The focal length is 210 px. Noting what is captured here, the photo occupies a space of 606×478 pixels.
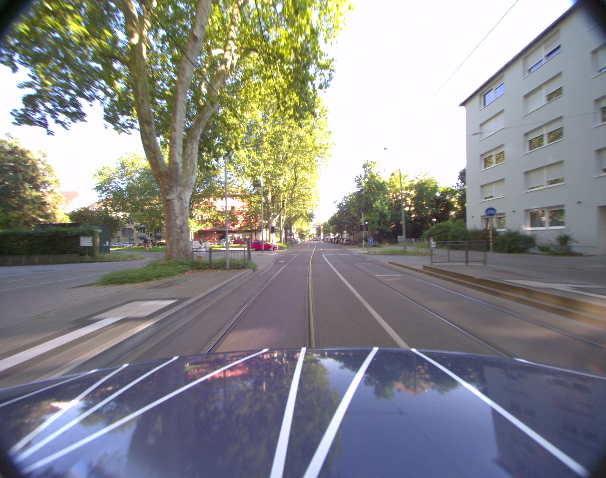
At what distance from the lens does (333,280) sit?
8275 millimetres

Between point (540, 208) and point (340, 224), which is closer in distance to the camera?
point (540, 208)

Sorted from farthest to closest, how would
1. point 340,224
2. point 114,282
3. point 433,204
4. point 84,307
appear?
point 340,224, point 433,204, point 114,282, point 84,307

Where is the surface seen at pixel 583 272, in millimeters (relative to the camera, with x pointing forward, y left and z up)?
(8628, -11340, -1244)

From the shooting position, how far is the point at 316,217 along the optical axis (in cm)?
6925

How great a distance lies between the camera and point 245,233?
225ft

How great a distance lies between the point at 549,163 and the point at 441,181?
30151 millimetres

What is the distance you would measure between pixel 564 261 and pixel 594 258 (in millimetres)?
2474

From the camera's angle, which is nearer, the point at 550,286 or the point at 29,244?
the point at 550,286

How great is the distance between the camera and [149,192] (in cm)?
4051

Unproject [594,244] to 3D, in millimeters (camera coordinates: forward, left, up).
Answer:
(12029, -16396, -209)

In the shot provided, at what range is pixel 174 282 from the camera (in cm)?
718

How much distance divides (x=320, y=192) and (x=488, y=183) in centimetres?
2067

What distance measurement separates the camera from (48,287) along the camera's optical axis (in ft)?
26.1

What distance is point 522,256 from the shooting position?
46.5 ft

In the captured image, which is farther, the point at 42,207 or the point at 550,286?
the point at 42,207

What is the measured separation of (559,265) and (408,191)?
39514 millimetres

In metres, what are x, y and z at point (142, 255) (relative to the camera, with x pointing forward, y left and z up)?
(20.60, 15.71, -1.39)

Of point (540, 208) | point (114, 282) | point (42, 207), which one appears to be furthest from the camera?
point (42, 207)

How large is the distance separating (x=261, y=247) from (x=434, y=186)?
34.3 metres

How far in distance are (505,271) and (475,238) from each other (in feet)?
41.6

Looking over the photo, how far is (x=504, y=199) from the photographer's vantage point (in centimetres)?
1727

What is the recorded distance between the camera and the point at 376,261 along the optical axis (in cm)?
1391
